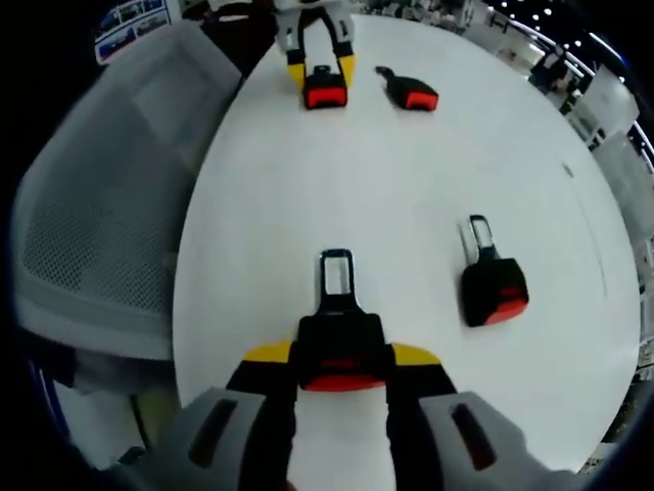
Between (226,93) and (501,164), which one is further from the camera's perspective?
(226,93)

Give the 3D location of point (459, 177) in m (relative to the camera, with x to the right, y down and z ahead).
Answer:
(0.124, -0.072, 0.180)

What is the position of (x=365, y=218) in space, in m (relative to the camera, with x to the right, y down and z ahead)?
(0.024, -0.025, 0.163)

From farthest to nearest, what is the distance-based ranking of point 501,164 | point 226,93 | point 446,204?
point 226,93 > point 501,164 > point 446,204

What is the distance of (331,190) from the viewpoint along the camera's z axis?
0.17 meters

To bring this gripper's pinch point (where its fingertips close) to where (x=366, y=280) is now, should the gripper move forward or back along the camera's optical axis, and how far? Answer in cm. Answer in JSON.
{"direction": "forward", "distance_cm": 2.0}

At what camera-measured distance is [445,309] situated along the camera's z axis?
0.448ft

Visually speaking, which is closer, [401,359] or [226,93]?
[401,359]

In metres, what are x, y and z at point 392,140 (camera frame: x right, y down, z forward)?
(0.061, -0.113, 0.196)

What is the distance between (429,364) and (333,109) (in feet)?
0.85

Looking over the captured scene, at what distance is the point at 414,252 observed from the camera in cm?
15.3

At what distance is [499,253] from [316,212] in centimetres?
16.4

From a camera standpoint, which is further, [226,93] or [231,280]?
[226,93]

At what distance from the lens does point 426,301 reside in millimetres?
139

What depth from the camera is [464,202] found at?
16.9 cm

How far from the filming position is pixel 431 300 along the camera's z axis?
139 millimetres

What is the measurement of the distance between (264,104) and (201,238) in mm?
197

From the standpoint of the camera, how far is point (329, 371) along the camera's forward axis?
0.10m

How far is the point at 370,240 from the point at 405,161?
0.304ft

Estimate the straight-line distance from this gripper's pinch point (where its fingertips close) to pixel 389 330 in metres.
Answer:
0.04

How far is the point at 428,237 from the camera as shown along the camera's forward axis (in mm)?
156

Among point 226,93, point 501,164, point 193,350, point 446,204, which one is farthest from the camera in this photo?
point 226,93

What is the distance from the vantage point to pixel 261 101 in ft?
0.76

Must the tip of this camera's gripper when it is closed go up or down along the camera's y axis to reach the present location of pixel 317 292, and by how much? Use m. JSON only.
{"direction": "up", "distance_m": 0.034}

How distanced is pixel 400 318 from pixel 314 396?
0.08 m

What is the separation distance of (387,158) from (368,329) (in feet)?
0.50

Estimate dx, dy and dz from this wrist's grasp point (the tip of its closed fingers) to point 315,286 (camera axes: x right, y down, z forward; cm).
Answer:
(-1.6, -3.7, 1.9)
